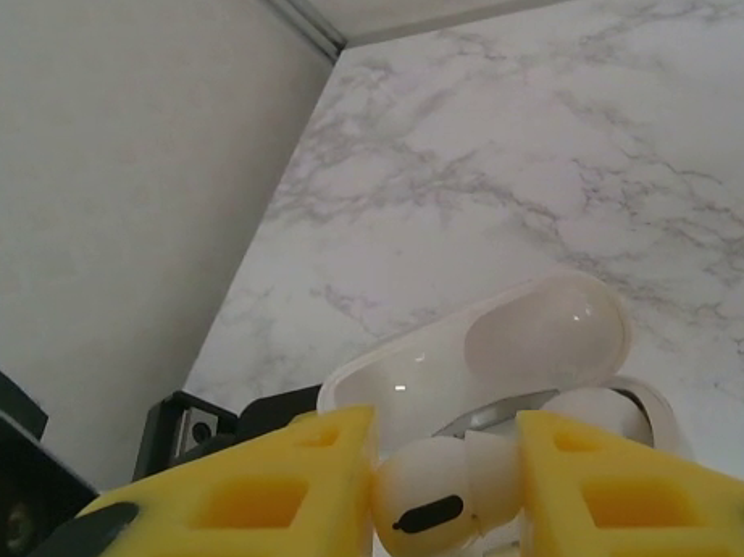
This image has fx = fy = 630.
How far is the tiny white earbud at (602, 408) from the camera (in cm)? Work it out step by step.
Physical span ~ 1.5 cm
Edges: (559, 394), (649, 424)
Span in pixels = sqrt((649 - 559)**2 + (424 - 394)**2) = 95 px
Depth = focal length * physical span / span in pixels = 630 * 1.5 / 95 = 9.9 cm
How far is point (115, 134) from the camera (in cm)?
68.2
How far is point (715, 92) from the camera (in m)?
0.470
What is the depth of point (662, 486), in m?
0.070
